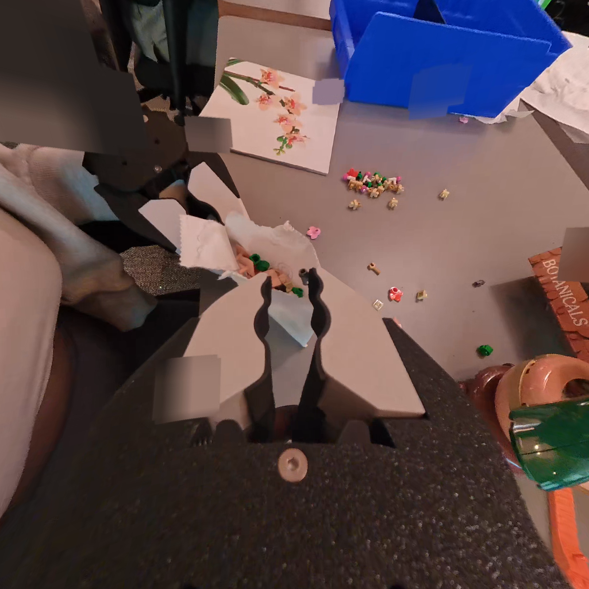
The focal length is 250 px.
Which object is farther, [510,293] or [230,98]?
[230,98]

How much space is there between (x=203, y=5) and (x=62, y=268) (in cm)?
76.6

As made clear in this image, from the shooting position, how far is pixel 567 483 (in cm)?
10.5

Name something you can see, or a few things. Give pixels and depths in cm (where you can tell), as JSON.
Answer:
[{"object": "flower booklet", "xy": [280, 121], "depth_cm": 33.9}, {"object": "blue bin", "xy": [446, 63]}]

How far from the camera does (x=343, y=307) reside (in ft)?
0.324

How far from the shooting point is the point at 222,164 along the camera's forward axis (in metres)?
0.205

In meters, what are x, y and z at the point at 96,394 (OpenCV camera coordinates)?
(-0.188, 0.095, 0.234)

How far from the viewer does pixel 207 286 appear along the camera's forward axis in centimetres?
22.9

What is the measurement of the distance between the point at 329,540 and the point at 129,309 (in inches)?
13.53

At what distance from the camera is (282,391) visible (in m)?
0.201

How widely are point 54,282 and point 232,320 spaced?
0.190 metres

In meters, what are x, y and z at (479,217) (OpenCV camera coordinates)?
(0.240, -0.100, 0.321)

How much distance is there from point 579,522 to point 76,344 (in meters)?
0.457

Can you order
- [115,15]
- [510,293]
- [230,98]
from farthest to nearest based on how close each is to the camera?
[115,15] → [230,98] → [510,293]

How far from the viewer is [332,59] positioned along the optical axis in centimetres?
43.1

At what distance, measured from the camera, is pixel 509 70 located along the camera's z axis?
347mm

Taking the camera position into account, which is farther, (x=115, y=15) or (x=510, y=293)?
(x=115, y=15)

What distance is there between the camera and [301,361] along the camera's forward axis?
0.699 ft
